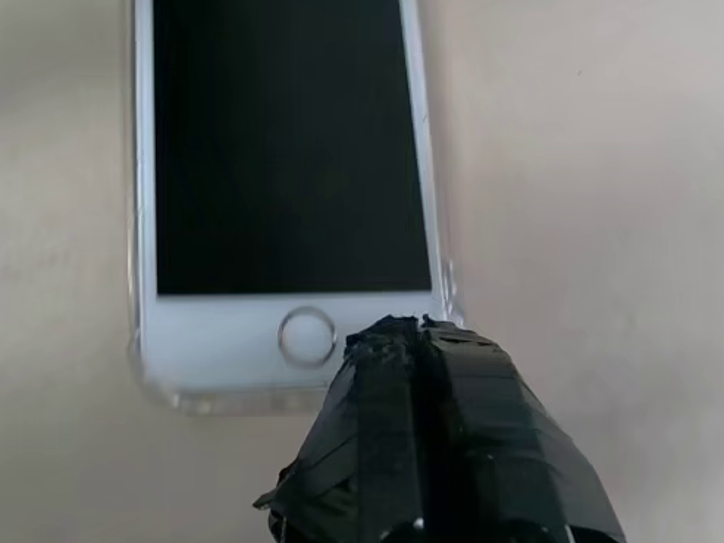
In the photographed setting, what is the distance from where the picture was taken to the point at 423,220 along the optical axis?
0.113 metres

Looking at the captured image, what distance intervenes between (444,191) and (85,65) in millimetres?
74

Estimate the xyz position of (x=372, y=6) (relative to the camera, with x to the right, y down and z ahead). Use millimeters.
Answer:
(2, -55, 121)

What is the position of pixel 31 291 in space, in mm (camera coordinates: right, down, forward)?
(-59, 4, 101)

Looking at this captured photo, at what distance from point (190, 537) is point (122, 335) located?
0.037 metres

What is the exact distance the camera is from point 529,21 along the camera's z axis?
0.412ft

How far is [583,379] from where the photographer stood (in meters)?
0.110

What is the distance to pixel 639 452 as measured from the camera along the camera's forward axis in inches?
4.25

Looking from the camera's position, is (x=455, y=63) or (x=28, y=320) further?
(x=455, y=63)

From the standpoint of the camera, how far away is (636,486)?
0.106 m

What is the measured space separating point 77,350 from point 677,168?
124 mm

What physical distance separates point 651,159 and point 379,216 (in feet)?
0.196

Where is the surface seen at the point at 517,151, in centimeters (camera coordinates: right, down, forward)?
(3.2, -2.4, 11.9)

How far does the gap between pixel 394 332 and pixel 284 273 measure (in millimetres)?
27

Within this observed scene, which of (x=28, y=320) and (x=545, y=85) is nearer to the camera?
(x=28, y=320)

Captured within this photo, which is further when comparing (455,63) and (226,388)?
(455,63)

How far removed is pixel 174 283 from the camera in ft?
0.333

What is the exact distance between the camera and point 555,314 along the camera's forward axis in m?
0.113

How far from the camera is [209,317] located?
0.337 ft

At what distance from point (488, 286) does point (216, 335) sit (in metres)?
0.052

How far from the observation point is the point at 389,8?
12.2 centimetres
